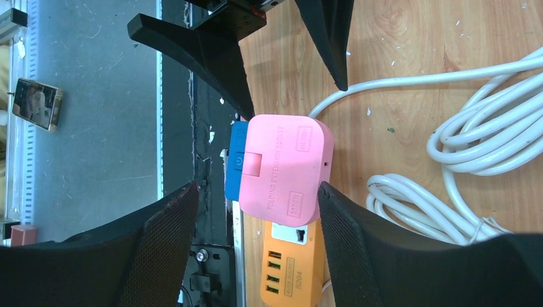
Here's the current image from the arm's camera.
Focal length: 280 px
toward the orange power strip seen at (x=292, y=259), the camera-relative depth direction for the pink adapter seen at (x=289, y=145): farther
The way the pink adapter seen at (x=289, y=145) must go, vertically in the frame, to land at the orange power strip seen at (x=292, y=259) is down.
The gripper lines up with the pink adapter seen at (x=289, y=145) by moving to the right.
